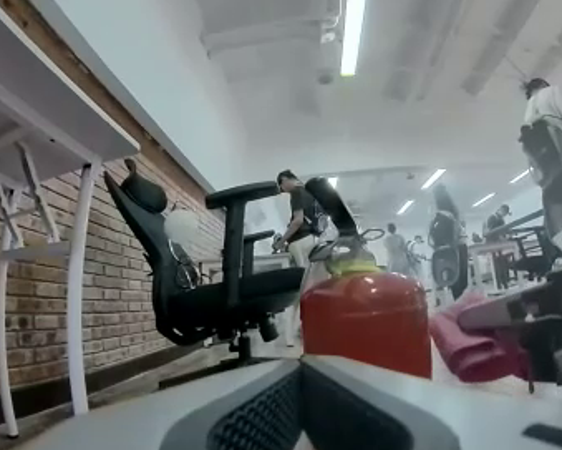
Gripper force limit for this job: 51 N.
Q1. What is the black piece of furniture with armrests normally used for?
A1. It is an office chair, normally used for sitting at a desk.

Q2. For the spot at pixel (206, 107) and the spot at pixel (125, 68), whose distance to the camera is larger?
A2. spot at pixel (206, 107)

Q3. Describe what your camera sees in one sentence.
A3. A rounded red container stands just beyond the gripper, with a black office chair beside a brick wall and several people and desks in a bright room behind.

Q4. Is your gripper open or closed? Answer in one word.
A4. Closed

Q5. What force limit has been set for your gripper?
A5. 51 N

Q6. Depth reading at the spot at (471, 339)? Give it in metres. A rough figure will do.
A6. 0.2

